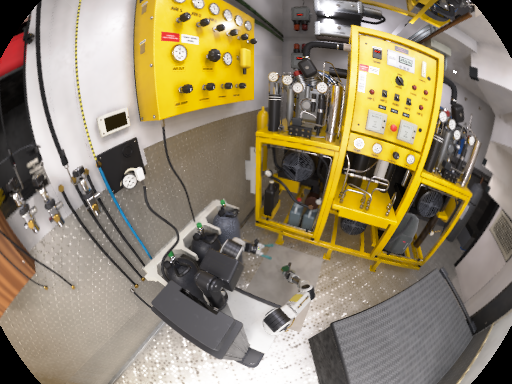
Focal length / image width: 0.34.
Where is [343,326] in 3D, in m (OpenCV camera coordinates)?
(0.400, 0.614, 0.555)

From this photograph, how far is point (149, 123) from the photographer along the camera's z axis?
0.629 meters

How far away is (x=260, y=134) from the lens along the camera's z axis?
1.153m

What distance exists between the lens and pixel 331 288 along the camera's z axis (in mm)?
1203

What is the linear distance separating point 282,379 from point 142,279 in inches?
42.16

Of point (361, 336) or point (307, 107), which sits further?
point (307, 107)

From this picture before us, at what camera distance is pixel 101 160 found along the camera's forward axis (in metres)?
0.462

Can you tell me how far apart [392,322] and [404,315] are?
99 mm

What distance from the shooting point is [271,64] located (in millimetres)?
1495

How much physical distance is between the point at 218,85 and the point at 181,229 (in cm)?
85.7

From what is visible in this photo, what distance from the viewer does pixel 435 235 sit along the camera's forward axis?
1.484 metres

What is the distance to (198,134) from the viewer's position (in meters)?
0.939

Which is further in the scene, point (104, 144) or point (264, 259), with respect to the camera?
point (264, 259)

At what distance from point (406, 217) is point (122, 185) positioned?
71.97 inches

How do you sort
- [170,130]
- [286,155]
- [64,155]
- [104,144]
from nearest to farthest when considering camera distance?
[64,155] → [104,144] → [170,130] → [286,155]

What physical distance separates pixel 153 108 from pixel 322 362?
1481mm

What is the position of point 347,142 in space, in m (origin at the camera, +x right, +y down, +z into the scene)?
(0.549, -0.297, 0.915)

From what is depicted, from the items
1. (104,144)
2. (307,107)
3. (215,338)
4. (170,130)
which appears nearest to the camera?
(215,338)

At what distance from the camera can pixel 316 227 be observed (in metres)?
1.345

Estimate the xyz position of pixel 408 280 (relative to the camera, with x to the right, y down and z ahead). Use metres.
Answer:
(1.522, 0.883, 1.095)

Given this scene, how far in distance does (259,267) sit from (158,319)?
0.950 meters

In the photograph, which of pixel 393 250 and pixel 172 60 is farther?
pixel 393 250

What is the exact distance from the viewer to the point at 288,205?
214.4 cm
